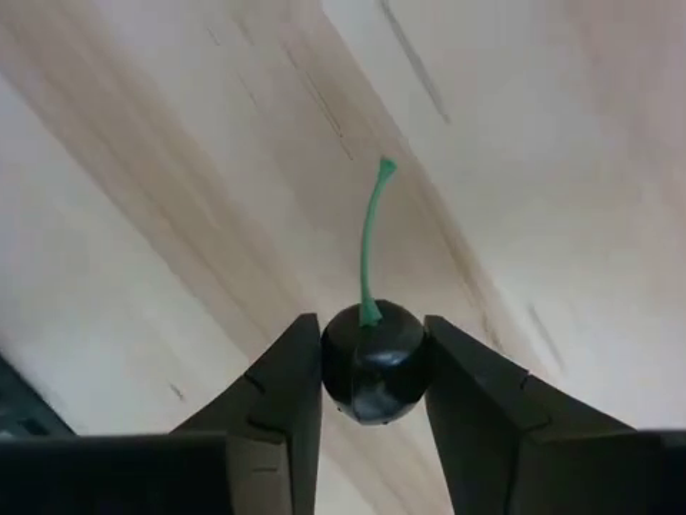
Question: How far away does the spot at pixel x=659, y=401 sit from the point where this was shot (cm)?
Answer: I'd say 14.7 cm.

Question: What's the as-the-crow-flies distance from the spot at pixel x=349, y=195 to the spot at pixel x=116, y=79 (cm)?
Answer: Close to 6.8 cm.

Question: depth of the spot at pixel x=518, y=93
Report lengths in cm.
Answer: Estimated at 11.7 cm.

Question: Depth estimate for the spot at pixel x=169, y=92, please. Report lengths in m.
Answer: It's 0.121 m away.

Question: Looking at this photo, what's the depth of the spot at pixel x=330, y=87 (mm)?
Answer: Estimated at 117 mm.

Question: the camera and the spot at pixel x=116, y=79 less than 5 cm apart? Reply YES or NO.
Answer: NO

